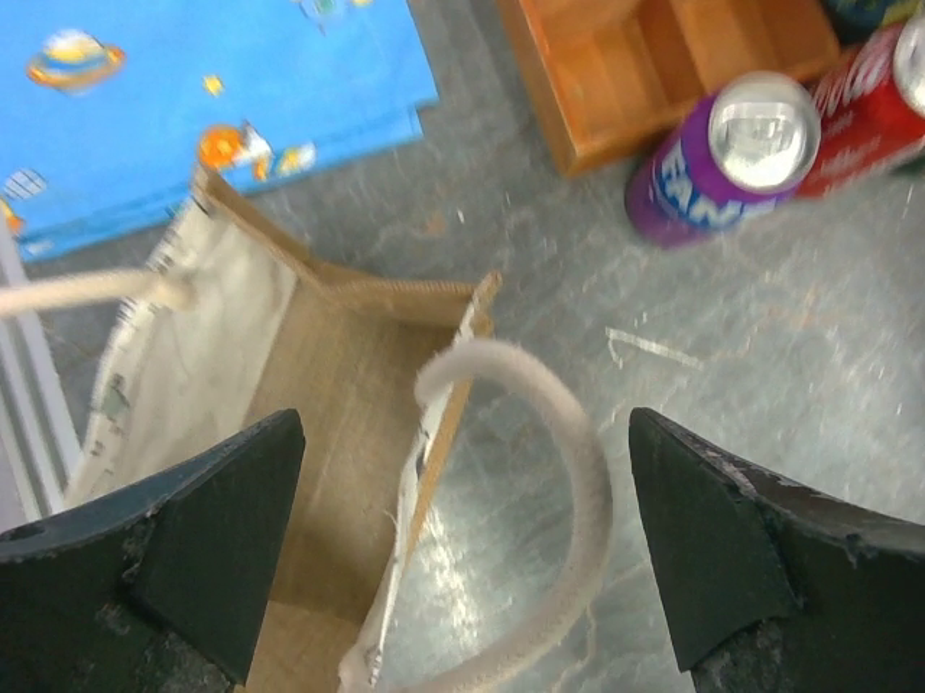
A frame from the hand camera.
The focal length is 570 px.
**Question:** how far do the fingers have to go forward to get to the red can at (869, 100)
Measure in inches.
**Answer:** 7.5 in

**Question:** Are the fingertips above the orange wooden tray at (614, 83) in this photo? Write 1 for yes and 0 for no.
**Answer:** 0

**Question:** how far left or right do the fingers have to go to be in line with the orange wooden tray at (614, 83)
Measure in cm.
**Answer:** right by 10.1 cm

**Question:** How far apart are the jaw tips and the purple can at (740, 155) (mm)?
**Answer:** 204 mm

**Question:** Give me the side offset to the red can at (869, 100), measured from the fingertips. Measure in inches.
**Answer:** right by 8.0 in

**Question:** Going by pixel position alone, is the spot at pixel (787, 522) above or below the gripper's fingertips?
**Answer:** below

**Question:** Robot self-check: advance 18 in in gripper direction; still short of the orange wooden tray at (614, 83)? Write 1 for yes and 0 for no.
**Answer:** 0

